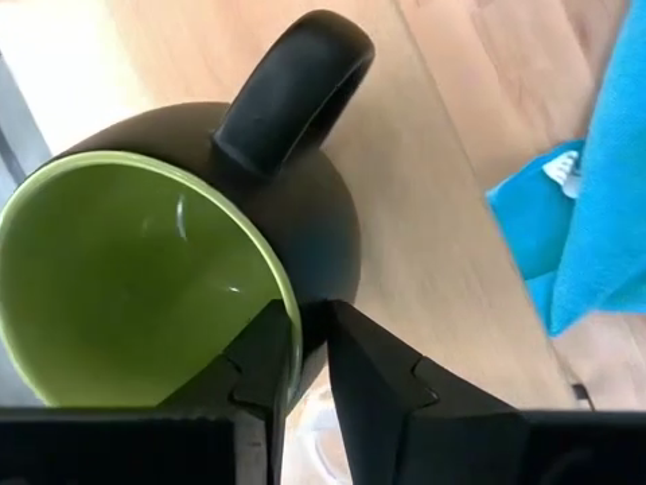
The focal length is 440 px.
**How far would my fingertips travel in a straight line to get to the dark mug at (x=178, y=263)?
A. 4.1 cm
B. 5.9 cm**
B. 5.9 cm

